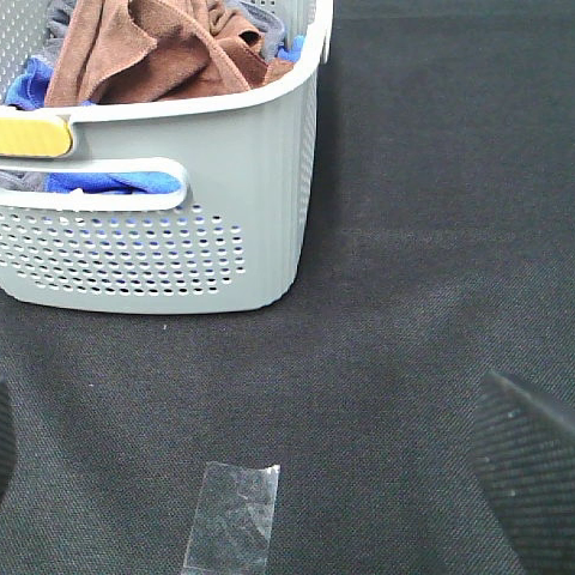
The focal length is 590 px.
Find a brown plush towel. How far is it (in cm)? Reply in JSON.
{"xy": [156, 48], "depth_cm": 45.2}
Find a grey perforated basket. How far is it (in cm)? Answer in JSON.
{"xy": [138, 247], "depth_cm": 36.4}
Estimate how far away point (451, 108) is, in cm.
56.1
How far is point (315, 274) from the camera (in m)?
0.448
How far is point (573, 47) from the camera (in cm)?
60.7
